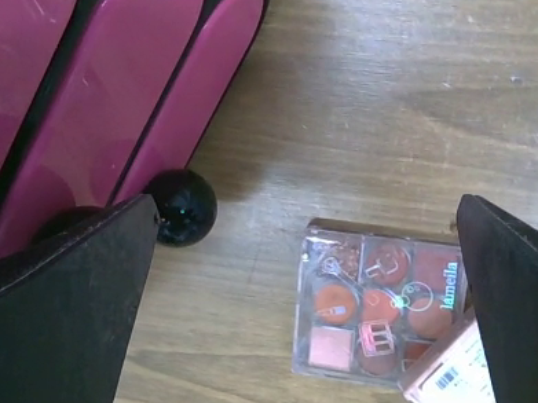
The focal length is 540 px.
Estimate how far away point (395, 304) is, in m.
0.229
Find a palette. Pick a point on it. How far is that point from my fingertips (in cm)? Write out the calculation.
Where the fingertips would meet: at (305, 210), depth ≈ 14.9 cm
Palette: at (381, 295), depth ≈ 23.0 cm
Ahead = object depth - fingertip depth = 23.0 - 14.9 = 8.1 cm
Right of the fingertips ≈ 2.9 cm
Down from the fingertips ≈ 4.6 cm
Total distance = √(ahead² + right² + down²) = √(8.1² + 2.9² + 4.6²) = 9.8 cm
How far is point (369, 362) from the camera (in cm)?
23.6
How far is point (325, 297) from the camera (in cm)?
23.5
